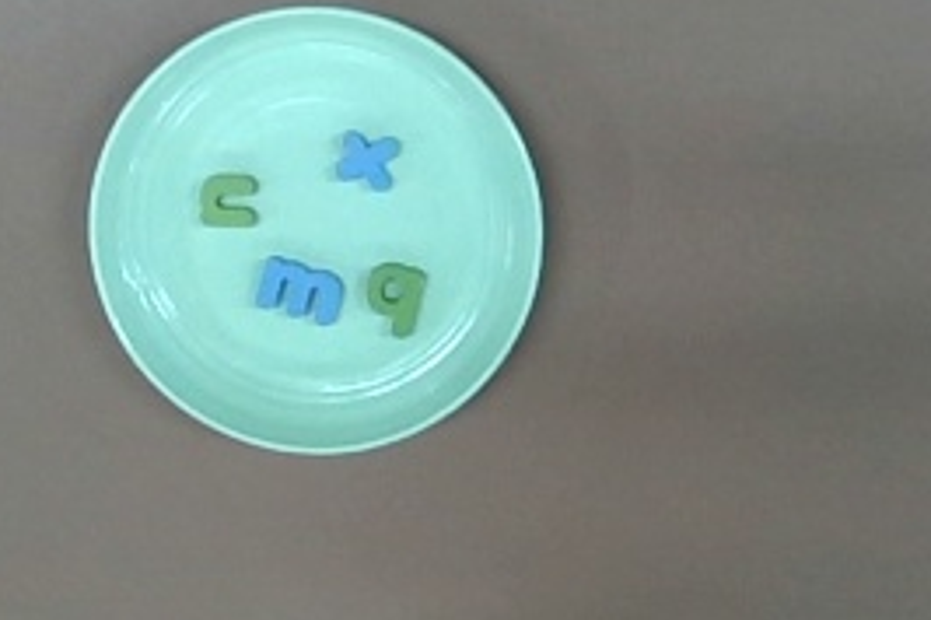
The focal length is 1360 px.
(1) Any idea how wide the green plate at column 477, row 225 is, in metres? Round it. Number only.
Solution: 0.20
